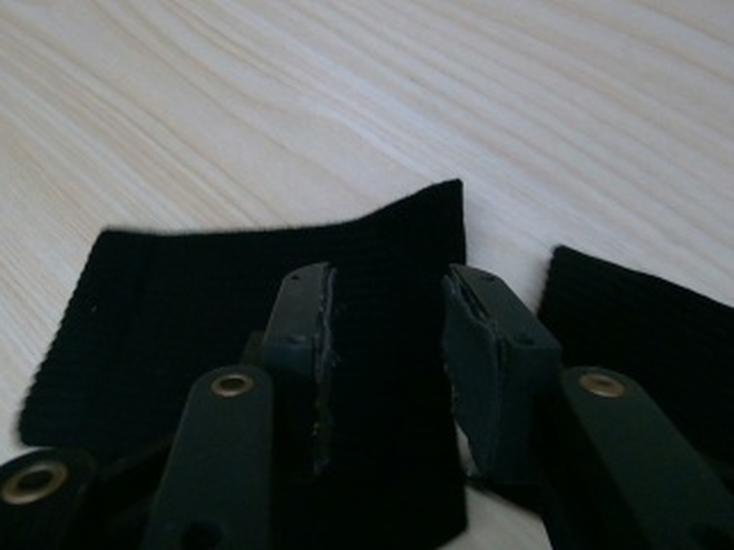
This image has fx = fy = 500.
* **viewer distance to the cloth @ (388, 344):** 142 millimetres
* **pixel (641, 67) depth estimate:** 168 millimetres
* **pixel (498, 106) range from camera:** 170 millimetres
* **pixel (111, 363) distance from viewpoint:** 159 millimetres
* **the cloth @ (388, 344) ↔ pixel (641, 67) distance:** 125 millimetres
